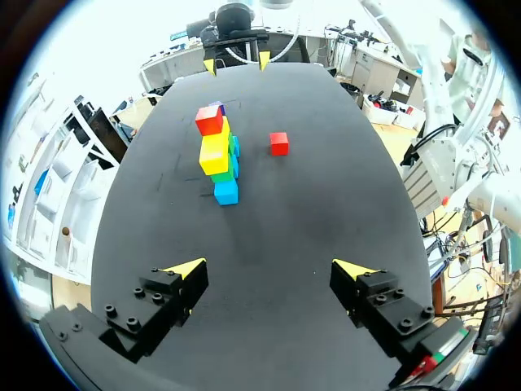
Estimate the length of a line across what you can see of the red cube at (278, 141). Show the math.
True size ≈ 4.0 cm
Opposite edges: (278, 133), (280, 155)
Apparent size = √((280 − 278)² + (155 − 133)²) = 22 px
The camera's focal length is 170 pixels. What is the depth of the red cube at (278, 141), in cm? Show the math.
Distance from the camera = focal length × true size / apparent size = 170 × 4.0 / 22 = 30.9 cm
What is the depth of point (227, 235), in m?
0.241
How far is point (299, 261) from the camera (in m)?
0.219
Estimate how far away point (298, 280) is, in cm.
20.7
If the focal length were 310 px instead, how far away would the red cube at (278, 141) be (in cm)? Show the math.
Distance from the camera = focal length × true size / apparent size = 310 × 4.0 / 22 = 56.4 cm
